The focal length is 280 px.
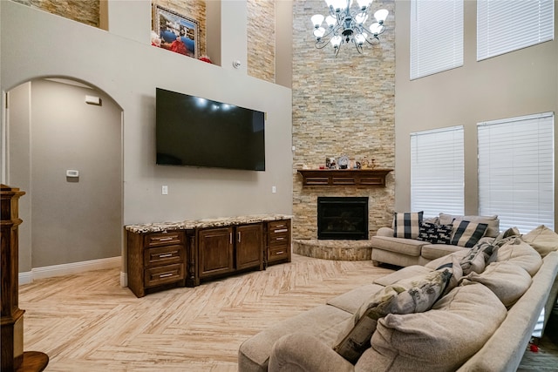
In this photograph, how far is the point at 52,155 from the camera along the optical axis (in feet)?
13.1

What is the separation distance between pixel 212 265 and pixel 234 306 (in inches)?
33.9

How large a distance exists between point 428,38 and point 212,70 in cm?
397

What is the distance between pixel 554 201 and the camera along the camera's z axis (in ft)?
12.8

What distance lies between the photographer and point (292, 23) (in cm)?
586

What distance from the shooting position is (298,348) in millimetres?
1181

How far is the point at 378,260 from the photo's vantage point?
15.0 ft

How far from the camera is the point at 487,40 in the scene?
4.49m

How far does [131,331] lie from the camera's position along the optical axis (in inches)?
97.6

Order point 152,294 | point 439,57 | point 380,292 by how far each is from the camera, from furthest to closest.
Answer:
1. point 439,57
2. point 152,294
3. point 380,292

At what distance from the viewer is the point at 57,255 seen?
4.02 meters

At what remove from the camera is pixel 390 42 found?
5.61 metres

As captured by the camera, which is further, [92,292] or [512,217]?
[512,217]

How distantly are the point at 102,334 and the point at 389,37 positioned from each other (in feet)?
21.3

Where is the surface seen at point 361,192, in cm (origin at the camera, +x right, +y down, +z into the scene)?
(165, 14, 561)

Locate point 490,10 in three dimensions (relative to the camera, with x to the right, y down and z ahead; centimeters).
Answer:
(337, -281, 448)

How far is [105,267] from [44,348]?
2357mm

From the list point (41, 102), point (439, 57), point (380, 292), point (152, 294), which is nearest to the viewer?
point (380, 292)

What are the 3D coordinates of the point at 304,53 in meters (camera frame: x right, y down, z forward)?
(0.53, -2.74, 5.82)

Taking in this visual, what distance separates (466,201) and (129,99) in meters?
5.34

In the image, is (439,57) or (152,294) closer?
(152,294)

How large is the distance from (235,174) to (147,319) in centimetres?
256

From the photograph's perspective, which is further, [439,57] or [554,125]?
[439,57]
